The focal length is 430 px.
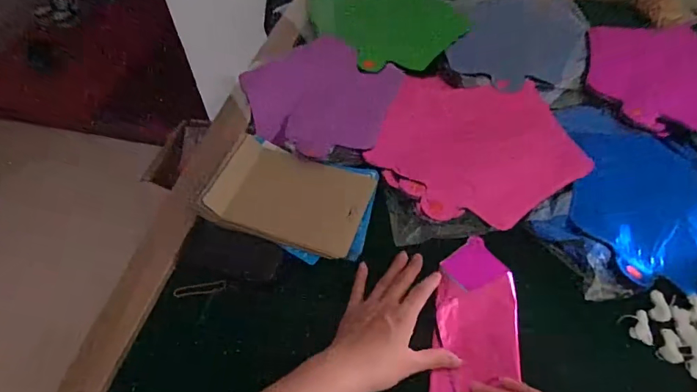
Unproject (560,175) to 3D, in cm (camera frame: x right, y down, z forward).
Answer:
(25.8, -2.5, 52.2)

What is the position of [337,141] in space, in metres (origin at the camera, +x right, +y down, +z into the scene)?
(-0.014, -0.074, 0.578)

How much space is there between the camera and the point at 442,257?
1.581 ft

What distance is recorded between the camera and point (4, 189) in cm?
31.2

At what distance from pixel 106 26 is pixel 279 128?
0.830 ft

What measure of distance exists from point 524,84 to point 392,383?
0.461 metres

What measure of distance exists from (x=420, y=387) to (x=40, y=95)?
41.0cm

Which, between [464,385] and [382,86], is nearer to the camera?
[464,385]

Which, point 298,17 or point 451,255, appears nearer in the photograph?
point 451,255

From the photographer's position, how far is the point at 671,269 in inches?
18.36

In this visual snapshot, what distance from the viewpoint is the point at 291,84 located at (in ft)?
2.171

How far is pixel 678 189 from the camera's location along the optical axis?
1.699 ft

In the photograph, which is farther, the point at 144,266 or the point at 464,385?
the point at 144,266

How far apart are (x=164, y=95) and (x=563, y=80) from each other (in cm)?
56.4

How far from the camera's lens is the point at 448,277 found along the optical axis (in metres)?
0.463

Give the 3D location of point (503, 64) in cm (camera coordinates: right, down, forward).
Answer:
(23.9, -20.1, 65.9)

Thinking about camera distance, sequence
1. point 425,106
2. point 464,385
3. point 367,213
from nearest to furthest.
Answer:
point 464,385
point 367,213
point 425,106

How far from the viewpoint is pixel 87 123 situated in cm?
38.9

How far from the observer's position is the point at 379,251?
489 millimetres

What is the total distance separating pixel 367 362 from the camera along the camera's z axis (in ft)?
1.256

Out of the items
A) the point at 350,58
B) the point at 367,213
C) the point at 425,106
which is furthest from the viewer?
the point at 350,58

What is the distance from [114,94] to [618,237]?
55.6 centimetres

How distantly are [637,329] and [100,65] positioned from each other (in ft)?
1.902
